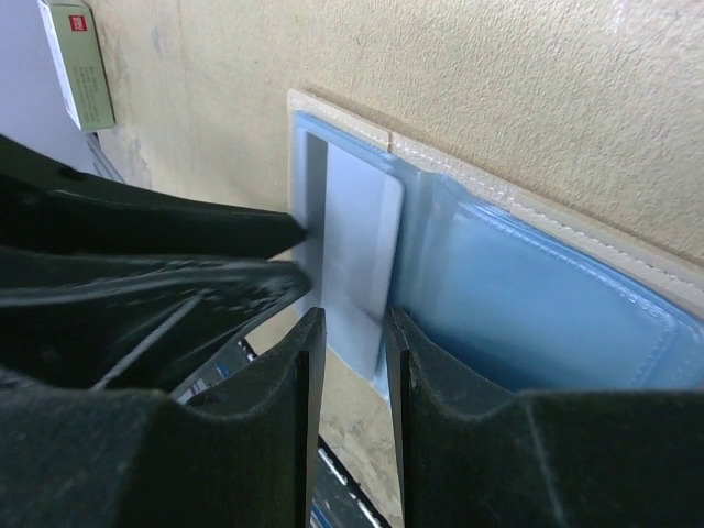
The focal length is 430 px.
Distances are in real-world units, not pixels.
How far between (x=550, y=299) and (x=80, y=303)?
0.128 m

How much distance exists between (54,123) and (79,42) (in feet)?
0.741

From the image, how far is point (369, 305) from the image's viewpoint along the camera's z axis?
0.521 ft

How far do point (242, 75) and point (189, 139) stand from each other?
101mm

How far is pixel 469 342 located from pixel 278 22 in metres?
0.133

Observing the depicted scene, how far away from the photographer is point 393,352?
12.3 centimetres

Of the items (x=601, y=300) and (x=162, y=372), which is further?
(x=162, y=372)

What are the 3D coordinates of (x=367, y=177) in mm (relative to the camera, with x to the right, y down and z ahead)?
(3, -30, 139)

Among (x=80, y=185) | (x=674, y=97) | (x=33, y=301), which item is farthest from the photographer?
(x=80, y=185)

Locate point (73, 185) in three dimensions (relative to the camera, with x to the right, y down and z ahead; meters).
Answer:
(-0.095, -0.028, 0.141)

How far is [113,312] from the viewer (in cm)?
13.1

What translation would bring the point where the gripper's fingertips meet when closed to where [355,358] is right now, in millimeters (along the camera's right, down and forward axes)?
(0, 21, 29)

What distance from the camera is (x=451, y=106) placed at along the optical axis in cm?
10.9

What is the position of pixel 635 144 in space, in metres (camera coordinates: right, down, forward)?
(0.051, -0.023, 0.079)

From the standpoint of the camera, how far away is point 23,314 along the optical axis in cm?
12.0

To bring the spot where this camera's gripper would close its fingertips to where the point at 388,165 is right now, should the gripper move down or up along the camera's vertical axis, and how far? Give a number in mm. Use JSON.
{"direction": "up", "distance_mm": 47}

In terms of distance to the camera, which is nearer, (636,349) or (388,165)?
(636,349)

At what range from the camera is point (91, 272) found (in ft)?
0.396

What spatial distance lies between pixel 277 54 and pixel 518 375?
143 millimetres

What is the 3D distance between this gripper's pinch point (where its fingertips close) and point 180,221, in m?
0.070

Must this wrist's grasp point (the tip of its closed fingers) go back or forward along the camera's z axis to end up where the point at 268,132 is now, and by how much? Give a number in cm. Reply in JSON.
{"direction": "forward", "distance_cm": 4.0}

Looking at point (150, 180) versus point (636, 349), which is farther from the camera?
point (150, 180)

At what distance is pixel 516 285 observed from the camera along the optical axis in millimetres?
107

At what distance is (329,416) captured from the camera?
23.0 centimetres

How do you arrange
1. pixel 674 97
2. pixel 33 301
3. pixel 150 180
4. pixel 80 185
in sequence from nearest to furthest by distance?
pixel 674 97 → pixel 33 301 → pixel 80 185 → pixel 150 180

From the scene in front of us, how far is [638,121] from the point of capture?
0.254 ft

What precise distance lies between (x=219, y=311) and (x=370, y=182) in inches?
2.57
